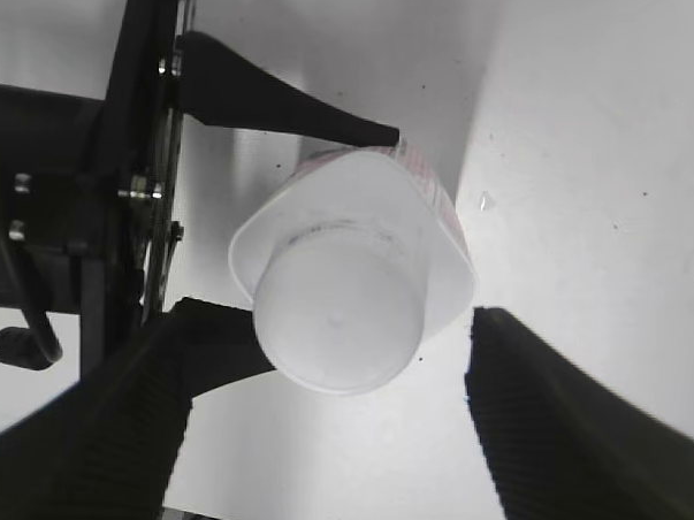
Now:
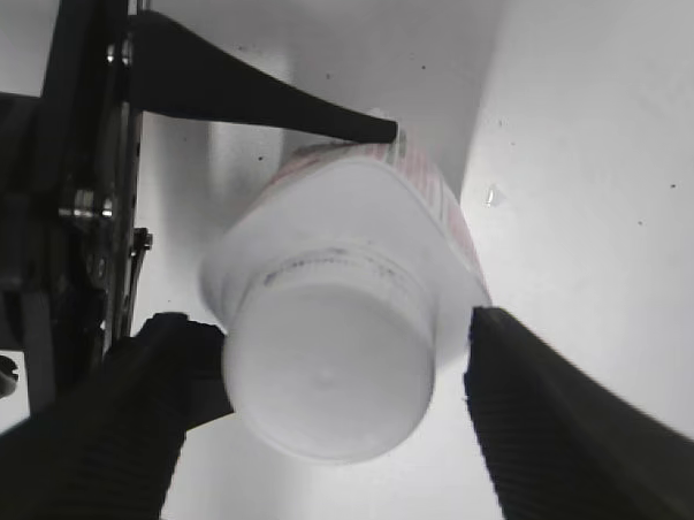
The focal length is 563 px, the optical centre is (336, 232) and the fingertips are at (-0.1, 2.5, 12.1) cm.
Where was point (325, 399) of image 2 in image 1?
[335, 337]
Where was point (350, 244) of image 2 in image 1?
[358, 217]
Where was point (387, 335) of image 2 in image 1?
[386, 283]
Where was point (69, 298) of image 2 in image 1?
[116, 272]
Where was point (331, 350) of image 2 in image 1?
[341, 296]
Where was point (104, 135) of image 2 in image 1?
[154, 133]
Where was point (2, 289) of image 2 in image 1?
[71, 253]
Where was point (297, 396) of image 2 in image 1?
[312, 334]
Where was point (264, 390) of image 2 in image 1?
[286, 329]
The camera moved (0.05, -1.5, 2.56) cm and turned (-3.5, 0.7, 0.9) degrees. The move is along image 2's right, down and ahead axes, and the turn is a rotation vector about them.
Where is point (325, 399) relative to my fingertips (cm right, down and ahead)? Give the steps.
In image 1: (335, 337)
Lens distortion: small
With the camera's turn undone = (335, 337) rotated by (3.5, -0.7, -0.9) degrees = (330, 302)
Parallax in y = 302 − 399 = -97 px
Pixels from centre = 302 − 232 = 70 px
Depth = (focal length × move down − pixels from centre × move ahead) / parallax = (563 × (-1.5) − 70 × 2.56) / (-97) = (-844.5 − 179.2) / (-97) = -1023.7 / (-97) = 10.6 cm
Right of the camera = (x − centre x) × depth / focal length = (325 − 336) × 10.6 / 563 = -0.2 cm
Down from the camera = (y − centre y) × depth / focal length = (399 − 232) × 10.6 / 563 = 3.1 cm
From the fingertips = (right, down, depth) − fingertips = (-0.2, 3.1, 10.6) − (-0.1, 2.5, 12.1) = (-0.1, 0.6, -1.5) cm
Would closing now pinch that exact spot? yes
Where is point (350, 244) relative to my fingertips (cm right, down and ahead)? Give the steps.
In image 1: (358, 217)
Lens distortion: small
With the camera's turn undone = (358, 217) rotated by (3.5, -0.7, -0.9) degrees = (351, 182)
Parallax in y = 182 − 244 = -62 px
Pixels from centre = 182 − 232 = -50 px
Depth = (focal length × move down − pixels from centre × move ahead) / parallax = (563 × (-1.5) − (-50) × 2.56) / (-62) = (-844.5 − (-128)) / (-62) = -716.5 / (-62) = 11.6 cm
Right of the camera = (x − centre x) × depth / focal length = (350 − 336) × 11.6 / 563 = 0.3 cm
Down from the camera = (y − centre y) × depth / focal length = (244 − 232) × 11.6 / 563 = 0.2 cm
From the fingertips = (right, down, depth) − fingertips = (0.3, 0.2, 11.6) − (-0.1, 2.5, 12.1) = (0.4, -2.3, -0.5) cm
Would closing now pinch that exact spot? no
